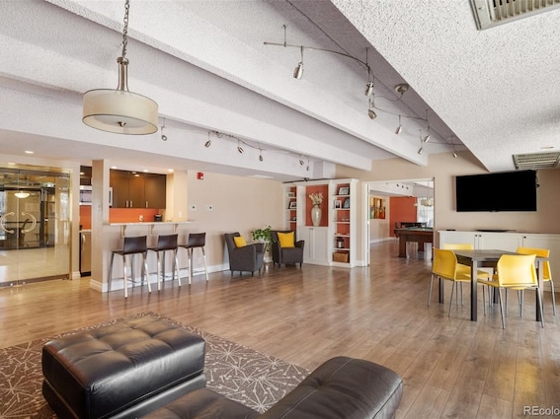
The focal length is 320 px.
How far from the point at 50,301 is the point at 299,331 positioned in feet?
13.2

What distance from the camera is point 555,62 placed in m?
2.01

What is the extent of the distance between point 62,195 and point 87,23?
5.49 metres

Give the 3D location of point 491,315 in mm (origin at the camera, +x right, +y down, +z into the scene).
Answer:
(2876, 1453, 4462)

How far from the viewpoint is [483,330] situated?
3895 millimetres

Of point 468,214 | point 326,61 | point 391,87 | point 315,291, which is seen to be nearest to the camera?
point 326,61

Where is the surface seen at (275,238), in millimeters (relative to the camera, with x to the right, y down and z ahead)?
(-138, 766, 8617)

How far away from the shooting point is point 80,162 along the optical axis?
6.84 meters

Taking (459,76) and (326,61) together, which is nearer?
(459,76)

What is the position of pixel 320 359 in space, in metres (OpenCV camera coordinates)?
(0.38, 1.43, 3.08)

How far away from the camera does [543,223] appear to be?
6529 millimetres

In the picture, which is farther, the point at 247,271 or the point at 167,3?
the point at 247,271

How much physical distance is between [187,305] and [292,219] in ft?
17.5

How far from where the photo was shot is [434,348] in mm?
3368

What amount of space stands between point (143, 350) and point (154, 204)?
242 inches

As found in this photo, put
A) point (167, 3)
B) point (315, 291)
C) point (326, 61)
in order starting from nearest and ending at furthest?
point (167, 3), point (326, 61), point (315, 291)

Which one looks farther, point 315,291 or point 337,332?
point 315,291

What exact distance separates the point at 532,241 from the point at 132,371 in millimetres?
7065

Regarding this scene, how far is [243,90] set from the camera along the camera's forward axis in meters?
3.73

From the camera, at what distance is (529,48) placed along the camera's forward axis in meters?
1.86

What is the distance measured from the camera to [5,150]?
17.3ft

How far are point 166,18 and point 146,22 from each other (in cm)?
17

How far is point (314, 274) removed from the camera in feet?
24.3
